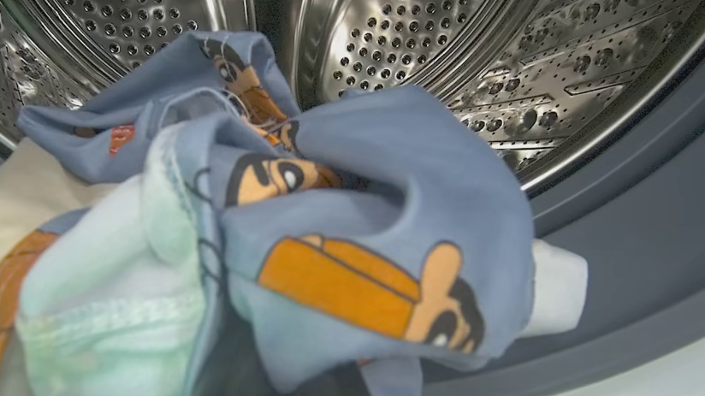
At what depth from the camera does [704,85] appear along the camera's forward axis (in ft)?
0.53

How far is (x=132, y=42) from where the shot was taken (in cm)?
36.1

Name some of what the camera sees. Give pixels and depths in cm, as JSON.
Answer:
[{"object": "grey gasket", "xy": [690, 219], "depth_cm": 14.4}]

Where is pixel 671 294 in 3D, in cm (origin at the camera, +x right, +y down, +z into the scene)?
(9.4, 2.9, 13.7)

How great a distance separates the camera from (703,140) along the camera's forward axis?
152 mm

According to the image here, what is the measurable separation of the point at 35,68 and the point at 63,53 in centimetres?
4.3

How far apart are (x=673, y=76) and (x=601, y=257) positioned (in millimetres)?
76

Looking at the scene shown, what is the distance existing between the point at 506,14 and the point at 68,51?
40.2 centimetres

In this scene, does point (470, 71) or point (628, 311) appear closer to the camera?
point (628, 311)

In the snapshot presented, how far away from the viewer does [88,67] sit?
0.36 metres

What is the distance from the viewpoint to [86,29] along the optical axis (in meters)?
0.35

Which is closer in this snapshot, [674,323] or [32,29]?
[674,323]

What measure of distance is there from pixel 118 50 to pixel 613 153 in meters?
0.38

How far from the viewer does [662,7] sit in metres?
0.28

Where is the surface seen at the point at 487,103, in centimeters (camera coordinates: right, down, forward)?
(11.6, -8.2, 38.7)

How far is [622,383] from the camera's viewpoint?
0.15 m

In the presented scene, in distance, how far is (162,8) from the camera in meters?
0.35
